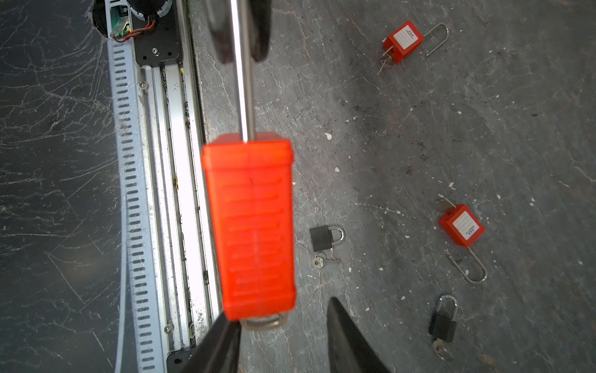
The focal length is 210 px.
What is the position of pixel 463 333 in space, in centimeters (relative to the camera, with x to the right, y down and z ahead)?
(26.8, 20.4, 31.2)

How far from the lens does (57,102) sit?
0.334 m

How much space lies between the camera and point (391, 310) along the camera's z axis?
31.4cm

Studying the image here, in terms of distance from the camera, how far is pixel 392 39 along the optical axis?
32.6cm

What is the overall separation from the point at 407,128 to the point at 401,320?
0.906ft

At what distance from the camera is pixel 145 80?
0.337 meters

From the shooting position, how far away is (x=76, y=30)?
344 millimetres

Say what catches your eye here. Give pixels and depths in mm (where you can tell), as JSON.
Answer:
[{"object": "steel shackle", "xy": [243, 81], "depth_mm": 49}, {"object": "key", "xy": [264, 322]}]

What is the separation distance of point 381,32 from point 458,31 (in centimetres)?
12.9

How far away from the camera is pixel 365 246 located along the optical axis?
321mm

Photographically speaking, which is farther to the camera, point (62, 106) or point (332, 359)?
point (62, 106)

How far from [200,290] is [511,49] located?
24.34 inches

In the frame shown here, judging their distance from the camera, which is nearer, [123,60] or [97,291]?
[97,291]

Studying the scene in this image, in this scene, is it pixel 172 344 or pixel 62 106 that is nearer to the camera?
pixel 172 344

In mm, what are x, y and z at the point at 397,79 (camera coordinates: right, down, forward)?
(185, -165, 343)

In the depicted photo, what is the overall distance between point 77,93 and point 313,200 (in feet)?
1.341

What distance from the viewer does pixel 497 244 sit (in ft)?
1.060

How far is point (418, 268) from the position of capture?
319 mm
